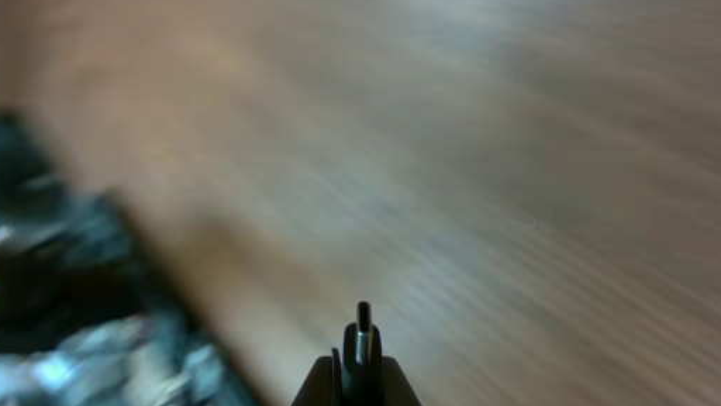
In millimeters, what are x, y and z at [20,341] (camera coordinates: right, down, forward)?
(-264, 108, 349)

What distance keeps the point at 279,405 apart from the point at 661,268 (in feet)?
0.884

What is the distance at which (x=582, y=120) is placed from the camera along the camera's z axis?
168mm

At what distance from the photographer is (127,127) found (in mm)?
477

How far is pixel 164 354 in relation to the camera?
391 mm

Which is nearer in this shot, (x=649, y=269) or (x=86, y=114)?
(x=649, y=269)

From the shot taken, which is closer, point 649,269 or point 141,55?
point 649,269

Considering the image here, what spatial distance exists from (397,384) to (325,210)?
197 millimetres

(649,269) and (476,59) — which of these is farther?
(476,59)

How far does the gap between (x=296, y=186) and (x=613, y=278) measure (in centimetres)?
18.4

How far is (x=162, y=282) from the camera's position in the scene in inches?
16.73

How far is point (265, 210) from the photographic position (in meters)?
0.315

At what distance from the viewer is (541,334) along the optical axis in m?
0.187

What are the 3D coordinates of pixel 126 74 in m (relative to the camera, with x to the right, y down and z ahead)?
(-0.238, -0.131, 0.464)

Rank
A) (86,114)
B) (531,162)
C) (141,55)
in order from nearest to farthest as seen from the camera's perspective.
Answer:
(531,162) → (141,55) → (86,114)

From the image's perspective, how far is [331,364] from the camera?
87mm

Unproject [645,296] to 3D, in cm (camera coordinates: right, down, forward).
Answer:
(10.0, 3.3, 15.9)

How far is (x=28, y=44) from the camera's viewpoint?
2.398ft

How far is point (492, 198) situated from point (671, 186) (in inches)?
2.57

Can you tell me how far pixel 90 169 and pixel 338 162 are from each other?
0.458 metres

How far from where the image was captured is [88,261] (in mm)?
430

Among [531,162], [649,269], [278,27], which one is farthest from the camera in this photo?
[278,27]

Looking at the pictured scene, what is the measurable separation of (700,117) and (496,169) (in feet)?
0.236
